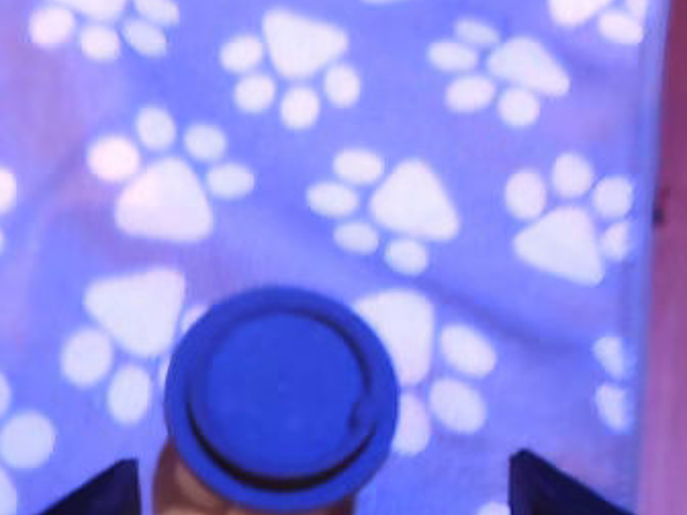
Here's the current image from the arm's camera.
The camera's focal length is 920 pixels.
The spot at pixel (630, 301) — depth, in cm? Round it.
I'd estimate 20 cm.

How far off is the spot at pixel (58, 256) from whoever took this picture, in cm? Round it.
18 cm, roughly.

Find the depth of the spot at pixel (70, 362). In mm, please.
About 172 mm.

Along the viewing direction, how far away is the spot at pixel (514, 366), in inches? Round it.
The camera is 7 in from the spot at pixel (514, 366).

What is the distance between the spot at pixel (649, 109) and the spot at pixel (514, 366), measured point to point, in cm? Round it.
Close to 8 cm.

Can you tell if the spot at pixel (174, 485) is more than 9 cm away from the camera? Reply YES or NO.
YES.

